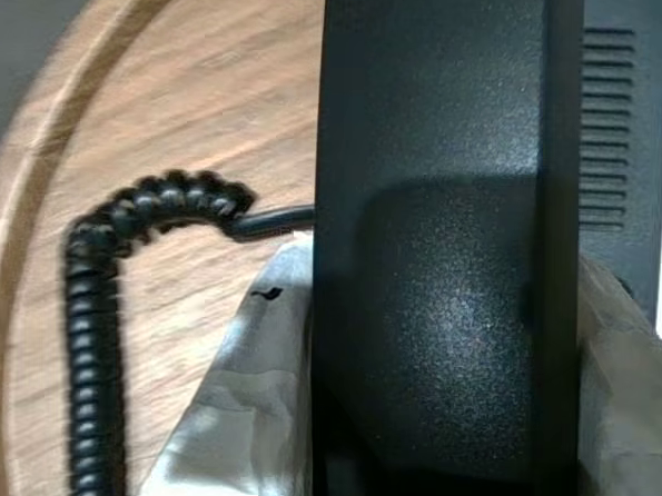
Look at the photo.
Taking depth into account, the handset at [448, 222] and the point at [137, 328] are 0.172 metres apart.
Taking depth into account, the point at [318, 297] and the table at [21, 222] are 0.176 metres apart.
Taking depth into account, the point at [56, 326] and the point at [280, 186] are 0.086 metres apart.
Taking depth into account, the point at [104, 408] and the point at [645, 248] are 0.166 metres apart.
